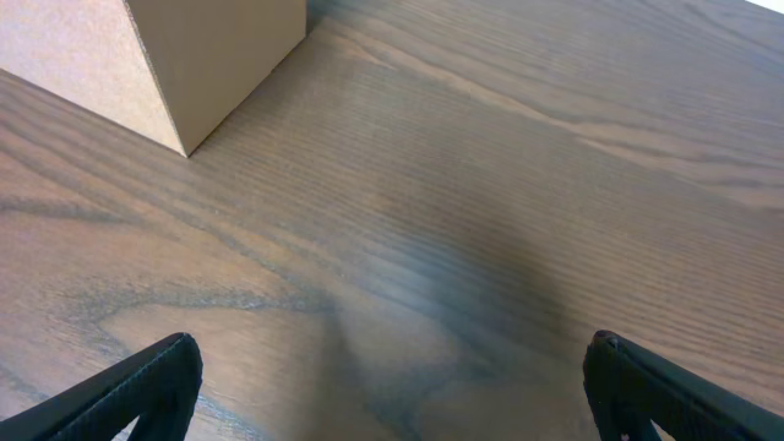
the cardboard box at <156, 61> horizontal side vs hand	left
the cardboard box at <156, 61> camera depth (metres)	0.17
